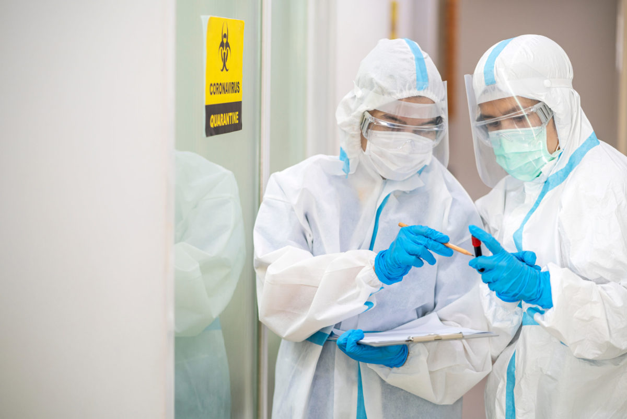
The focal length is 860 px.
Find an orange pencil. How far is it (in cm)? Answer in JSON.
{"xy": [446, 244], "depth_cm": 155.6}
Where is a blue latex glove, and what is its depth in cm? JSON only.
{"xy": [512, 273], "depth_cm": 149.2}
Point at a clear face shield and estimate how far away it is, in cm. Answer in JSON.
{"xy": [508, 135], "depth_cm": 164.4}
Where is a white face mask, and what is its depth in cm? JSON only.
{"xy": [398, 153], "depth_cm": 169.6}
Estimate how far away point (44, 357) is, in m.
1.52
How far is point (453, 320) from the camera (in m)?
1.70
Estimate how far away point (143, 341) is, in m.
1.42
